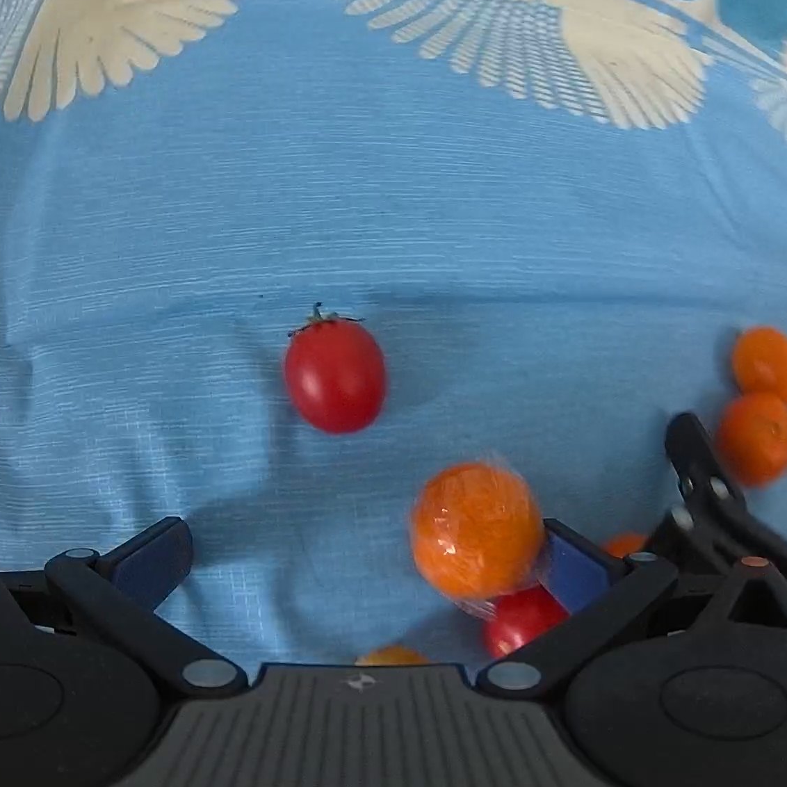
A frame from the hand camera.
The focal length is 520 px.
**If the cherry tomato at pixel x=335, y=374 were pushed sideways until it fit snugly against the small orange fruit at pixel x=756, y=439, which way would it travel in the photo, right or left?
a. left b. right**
b

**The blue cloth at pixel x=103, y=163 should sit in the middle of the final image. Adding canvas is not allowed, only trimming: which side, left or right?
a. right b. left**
a

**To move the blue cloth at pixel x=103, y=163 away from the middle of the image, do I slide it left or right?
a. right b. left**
b

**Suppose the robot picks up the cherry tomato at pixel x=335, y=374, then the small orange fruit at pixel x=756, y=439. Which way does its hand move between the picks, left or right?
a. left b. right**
b

